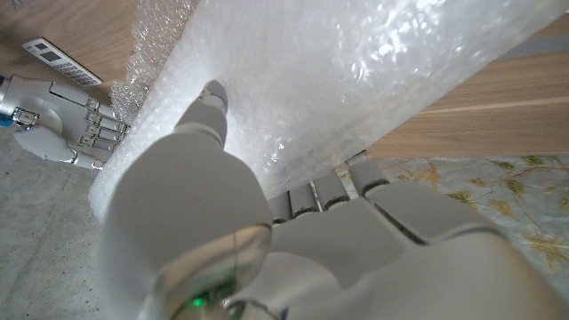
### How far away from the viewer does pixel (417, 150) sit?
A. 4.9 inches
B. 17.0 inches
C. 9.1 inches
B.

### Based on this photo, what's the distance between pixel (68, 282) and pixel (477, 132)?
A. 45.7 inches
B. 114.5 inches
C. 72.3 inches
A.

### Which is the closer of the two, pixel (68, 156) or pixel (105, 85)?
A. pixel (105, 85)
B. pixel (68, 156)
B.

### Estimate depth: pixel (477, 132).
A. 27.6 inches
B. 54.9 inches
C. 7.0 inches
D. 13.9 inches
D.

